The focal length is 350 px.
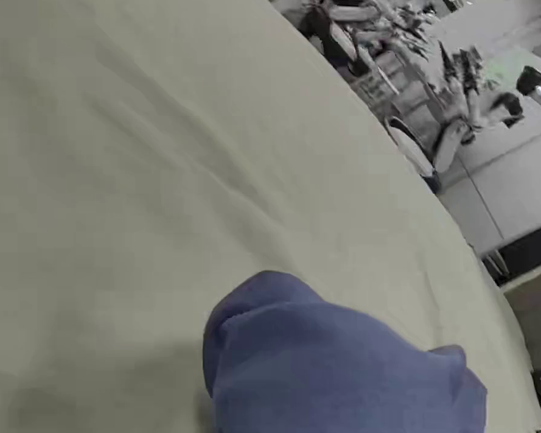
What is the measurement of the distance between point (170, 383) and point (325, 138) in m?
0.393

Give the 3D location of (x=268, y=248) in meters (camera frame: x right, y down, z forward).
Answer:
(-0.002, 0.021, 0.226)

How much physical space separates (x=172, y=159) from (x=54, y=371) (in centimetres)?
14.2

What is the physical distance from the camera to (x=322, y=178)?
37.1cm

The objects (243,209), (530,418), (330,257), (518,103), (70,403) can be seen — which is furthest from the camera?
(518,103)

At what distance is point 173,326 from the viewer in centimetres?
14.2

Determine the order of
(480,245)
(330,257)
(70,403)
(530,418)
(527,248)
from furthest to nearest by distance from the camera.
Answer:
(527,248)
(480,245)
(530,418)
(330,257)
(70,403)

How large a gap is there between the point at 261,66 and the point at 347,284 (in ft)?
1.064

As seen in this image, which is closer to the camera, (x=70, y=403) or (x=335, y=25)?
(x=70, y=403)

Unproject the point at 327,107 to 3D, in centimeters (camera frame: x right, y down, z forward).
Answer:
(9.0, -19.0, 58.3)

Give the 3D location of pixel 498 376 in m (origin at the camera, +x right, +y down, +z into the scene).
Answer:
(0.451, 0.301, 0.526)

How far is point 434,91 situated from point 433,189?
149.8 cm

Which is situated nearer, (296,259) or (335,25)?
(296,259)

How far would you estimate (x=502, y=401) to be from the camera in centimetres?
46.1

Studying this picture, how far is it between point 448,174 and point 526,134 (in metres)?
1.002

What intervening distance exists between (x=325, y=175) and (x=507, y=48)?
634.2 cm

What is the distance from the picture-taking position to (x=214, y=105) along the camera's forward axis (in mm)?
293

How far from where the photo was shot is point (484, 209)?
2977mm

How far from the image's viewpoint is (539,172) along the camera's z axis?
267.2 cm

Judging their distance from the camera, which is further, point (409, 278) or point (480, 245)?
point (480, 245)

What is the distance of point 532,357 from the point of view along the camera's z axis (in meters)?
1.052

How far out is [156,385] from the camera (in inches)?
4.70

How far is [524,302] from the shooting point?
123.5cm
